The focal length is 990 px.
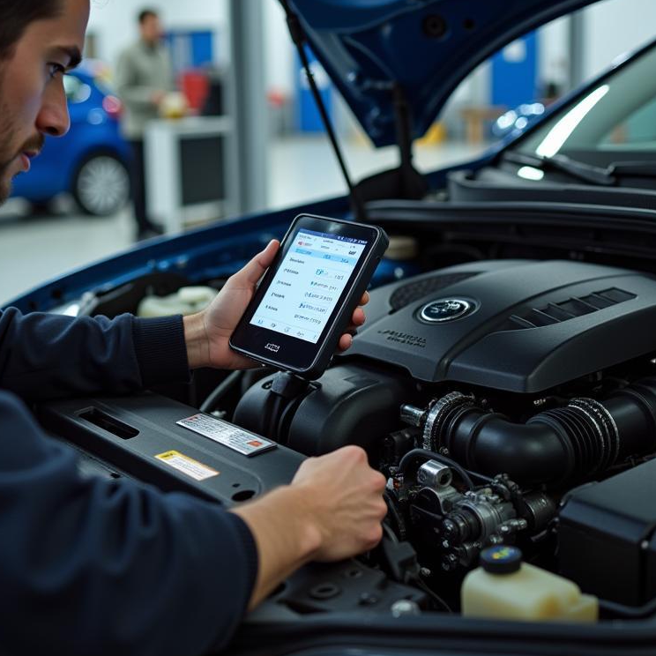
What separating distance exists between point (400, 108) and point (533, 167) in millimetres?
358

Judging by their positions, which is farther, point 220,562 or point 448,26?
point 448,26

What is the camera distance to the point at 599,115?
7.65 feet

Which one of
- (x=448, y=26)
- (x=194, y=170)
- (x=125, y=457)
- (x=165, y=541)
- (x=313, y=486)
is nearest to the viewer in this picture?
(x=165, y=541)

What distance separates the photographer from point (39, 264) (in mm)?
6764

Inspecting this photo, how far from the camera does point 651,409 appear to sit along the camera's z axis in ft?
4.76

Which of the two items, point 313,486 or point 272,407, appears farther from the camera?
point 272,407

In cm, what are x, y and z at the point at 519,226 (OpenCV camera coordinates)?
(38, -20, 194)

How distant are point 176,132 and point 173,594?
21.5 feet

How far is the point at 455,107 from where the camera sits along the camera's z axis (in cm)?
1594

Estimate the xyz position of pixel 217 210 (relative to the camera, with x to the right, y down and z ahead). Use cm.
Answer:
(-87, -93, 773)

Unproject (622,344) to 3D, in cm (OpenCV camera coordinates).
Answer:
(45, 2, 150)

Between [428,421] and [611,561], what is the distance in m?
0.37

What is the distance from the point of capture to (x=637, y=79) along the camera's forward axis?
7.85 ft

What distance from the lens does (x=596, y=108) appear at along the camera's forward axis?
2.36 meters

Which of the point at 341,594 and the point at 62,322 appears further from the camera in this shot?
the point at 62,322

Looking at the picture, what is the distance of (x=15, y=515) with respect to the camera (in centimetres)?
85

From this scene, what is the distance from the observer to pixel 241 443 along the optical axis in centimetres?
132

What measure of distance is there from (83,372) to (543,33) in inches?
562

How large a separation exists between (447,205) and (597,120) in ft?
1.72

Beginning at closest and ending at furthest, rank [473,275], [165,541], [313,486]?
[165,541] < [313,486] < [473,275]

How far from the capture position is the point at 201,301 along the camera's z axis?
6.65 ft

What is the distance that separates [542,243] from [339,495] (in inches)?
38.5
